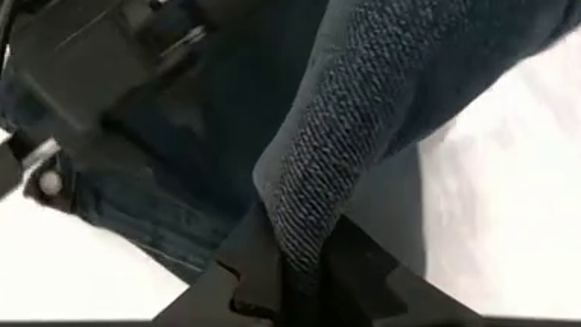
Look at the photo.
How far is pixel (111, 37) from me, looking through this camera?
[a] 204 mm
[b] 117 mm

[a]

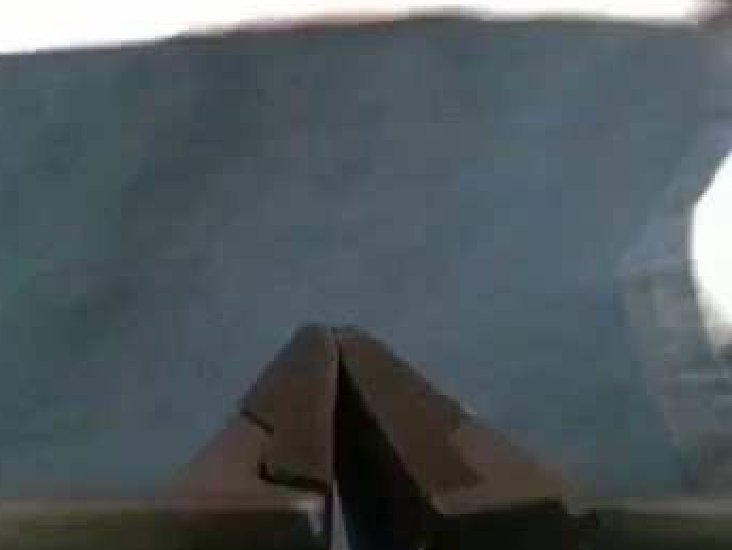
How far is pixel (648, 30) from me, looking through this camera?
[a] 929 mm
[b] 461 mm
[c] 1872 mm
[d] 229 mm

[d]

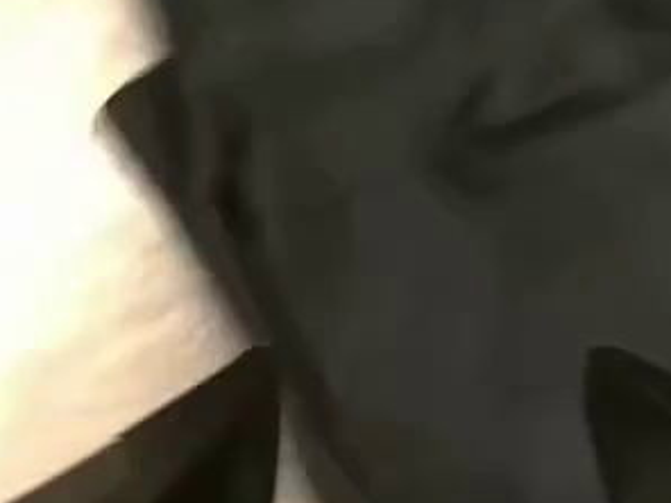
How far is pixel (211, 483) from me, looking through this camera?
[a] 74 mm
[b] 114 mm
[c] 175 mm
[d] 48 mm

[a]

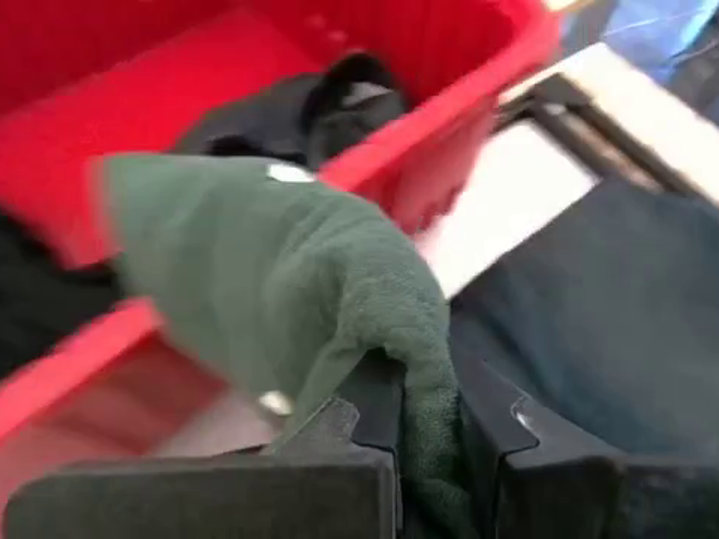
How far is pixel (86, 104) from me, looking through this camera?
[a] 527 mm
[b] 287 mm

[a]

